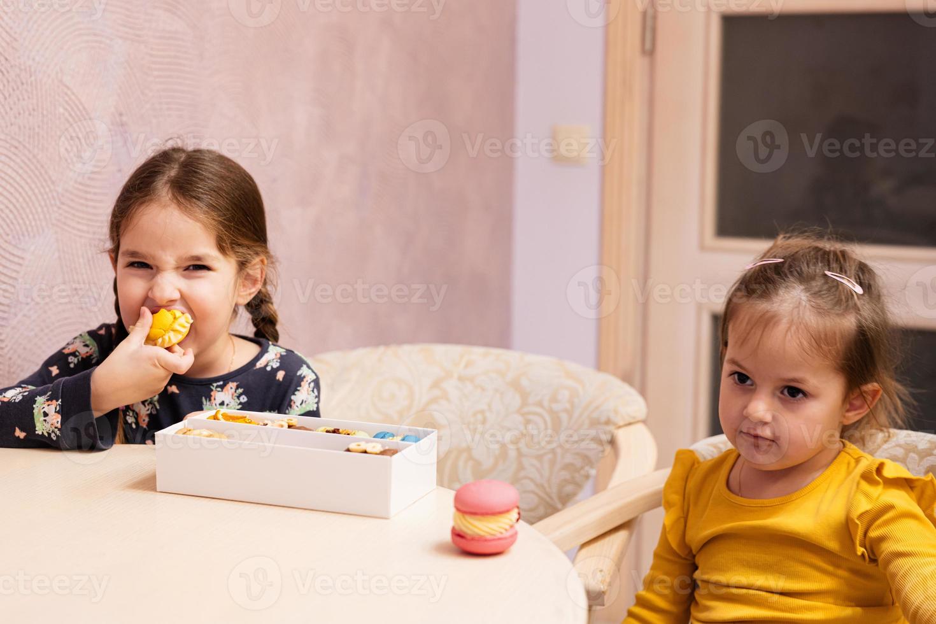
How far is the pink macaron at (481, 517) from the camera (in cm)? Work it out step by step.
Opposite edges: (485, 479), (485, 555)
True size ≈ 6.5 cm
Apparent size = 555 − 479 = 76 px
Focal length ≈ 2210 px
Depth = focal length × true size / apparent size = 2210 × 6.5 / 76 = 189.0 cm
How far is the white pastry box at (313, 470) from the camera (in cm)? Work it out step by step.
Opposite edges: (155, 449), (435, 477)
True size ≈ 24.9 cm
Apparent size = √((435 − 155)² + (477 − 449)²) = 281 px
Depth = focal length × true size / apparent size = 2210 × 24.9 / 281 = 195.8 cm
